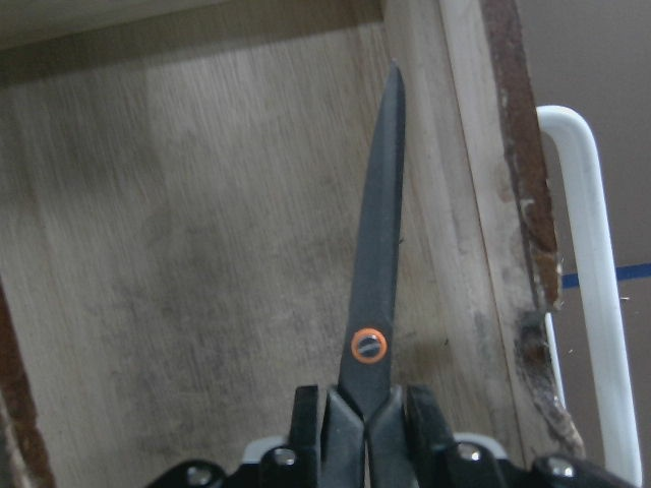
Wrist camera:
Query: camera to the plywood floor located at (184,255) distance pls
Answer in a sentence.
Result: Seen from the camera, the plywood floor located at (184,255) lies at a depth of 0.195 m.
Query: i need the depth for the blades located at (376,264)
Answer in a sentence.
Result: The distance between the lens and the blades located at (376,264) is 0.135 m.
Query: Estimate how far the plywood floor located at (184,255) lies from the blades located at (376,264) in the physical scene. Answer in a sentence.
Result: The plywood floor located at (184,255) lies at a distance from the blades located at (376,264) of about 0.095 m.
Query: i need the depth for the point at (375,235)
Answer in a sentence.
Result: The distance between the lens and the point at (375,235) is 0.135 m.
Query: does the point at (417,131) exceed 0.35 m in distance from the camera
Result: No.
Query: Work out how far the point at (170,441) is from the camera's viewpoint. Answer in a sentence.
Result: The point at (170,441) has a depth from the camera of 0.204 m.
